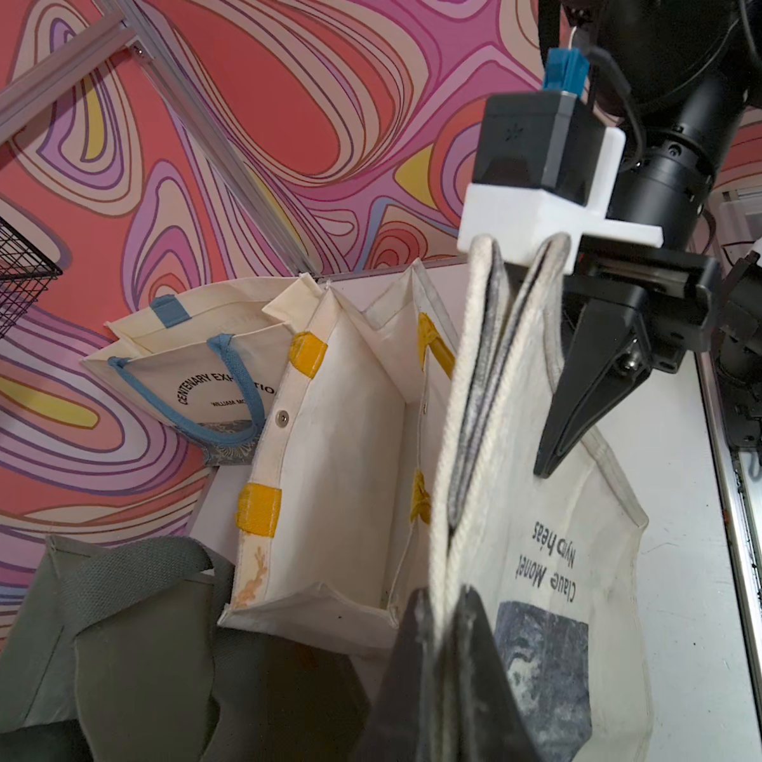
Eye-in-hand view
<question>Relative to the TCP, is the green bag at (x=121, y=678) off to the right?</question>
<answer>No.</answer>
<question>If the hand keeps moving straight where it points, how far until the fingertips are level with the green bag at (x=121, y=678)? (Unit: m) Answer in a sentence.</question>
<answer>For the fingertips to be even with the green bag at (x=121, y=678), the arm must advance 0.09 metres.</answer>
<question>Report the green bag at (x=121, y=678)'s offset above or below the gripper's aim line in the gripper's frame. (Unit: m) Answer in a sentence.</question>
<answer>The up/down offset of the green bag at (x=121, y=678) from the tool axis, in the gripper's frame, is 0.18 metres down.</answer>
